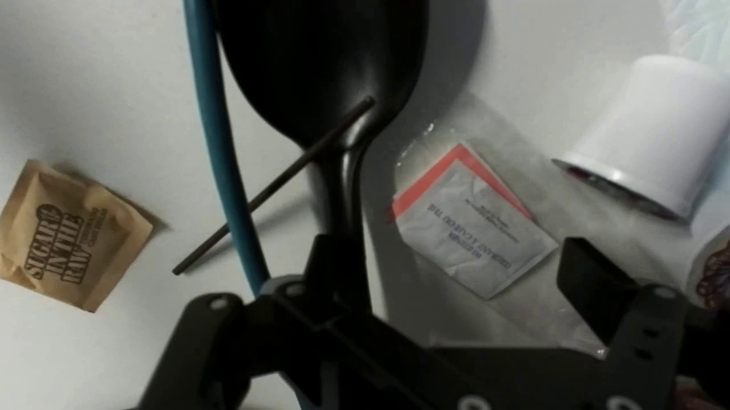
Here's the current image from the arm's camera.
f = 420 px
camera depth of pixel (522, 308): 205 mm
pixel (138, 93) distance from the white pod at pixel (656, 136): 181 mm
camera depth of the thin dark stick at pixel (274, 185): 168 mm
